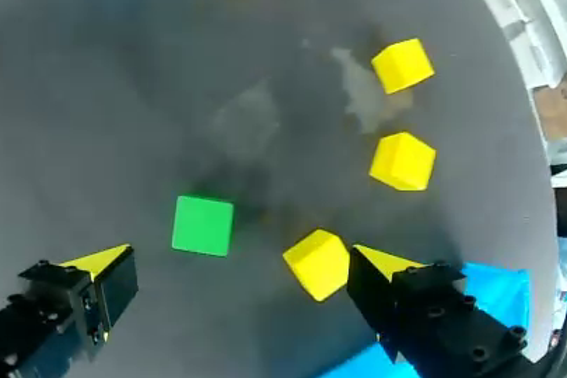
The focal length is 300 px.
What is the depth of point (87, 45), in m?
0.18
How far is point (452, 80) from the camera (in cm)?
21.6
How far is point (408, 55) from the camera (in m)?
0.18
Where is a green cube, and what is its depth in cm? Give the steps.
Pixel: (203, 224)
Edges: (173, 221), (231, 230)
Size in the image = √((231 − 173)² + (230 − 221)²) = 59 px
True size ≈ 3.1 cm
Depth = focal length × true size / size in the image = 300 × 3.1 / 59 = 15.8 cm
